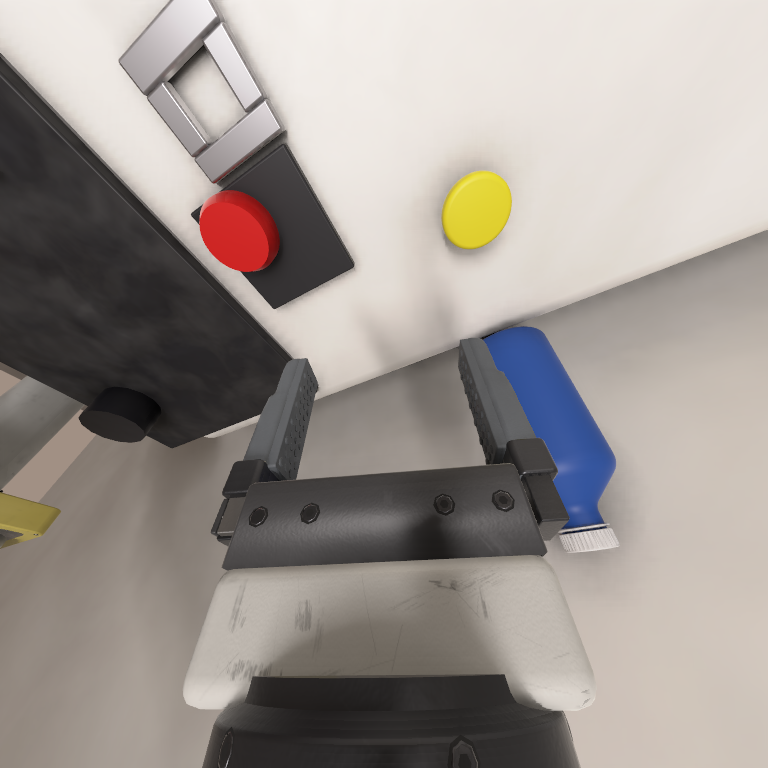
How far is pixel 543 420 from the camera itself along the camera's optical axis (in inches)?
10.01

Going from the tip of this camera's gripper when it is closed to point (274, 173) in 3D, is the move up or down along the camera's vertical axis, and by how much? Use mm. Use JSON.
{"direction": "up", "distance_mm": 150}

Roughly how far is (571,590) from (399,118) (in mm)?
414

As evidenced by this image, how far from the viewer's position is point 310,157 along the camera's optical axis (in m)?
0.209

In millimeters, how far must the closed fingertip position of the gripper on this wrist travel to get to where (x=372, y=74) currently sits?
199

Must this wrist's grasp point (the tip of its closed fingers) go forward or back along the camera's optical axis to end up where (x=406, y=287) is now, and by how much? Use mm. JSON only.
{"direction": "forward", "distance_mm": 154}

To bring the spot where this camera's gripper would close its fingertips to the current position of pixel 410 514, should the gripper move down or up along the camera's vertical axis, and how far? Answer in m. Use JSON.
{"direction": "down", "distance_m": 0.040}

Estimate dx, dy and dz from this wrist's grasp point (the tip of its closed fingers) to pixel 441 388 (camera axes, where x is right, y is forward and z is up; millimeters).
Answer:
(100, 349, -18)

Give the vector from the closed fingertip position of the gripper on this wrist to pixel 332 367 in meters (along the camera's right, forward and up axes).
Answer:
(-0.068, 0.231, 0.011)

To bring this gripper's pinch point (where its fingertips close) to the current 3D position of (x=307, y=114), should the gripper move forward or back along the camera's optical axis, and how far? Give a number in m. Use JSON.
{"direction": "forward", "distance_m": 0.063}

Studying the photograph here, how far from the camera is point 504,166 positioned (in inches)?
8.48

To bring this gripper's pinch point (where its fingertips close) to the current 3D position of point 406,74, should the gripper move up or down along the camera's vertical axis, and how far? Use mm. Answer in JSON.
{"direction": "up", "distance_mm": 193}

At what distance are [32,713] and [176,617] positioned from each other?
28.3 centimetres

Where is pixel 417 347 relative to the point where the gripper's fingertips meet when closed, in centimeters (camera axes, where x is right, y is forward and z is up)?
(4.1, 21.0, 3.5)

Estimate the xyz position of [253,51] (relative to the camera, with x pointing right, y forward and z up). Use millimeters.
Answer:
(-82, 173, 208)

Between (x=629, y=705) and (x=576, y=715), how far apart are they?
1.50 inches

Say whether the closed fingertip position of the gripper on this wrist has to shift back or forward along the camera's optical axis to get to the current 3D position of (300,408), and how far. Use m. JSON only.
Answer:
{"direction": "back", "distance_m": 0.017}

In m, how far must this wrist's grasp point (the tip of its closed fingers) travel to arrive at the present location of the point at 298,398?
0.042

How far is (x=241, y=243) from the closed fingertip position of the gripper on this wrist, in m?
0.184

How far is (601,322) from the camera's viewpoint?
41.7 cm
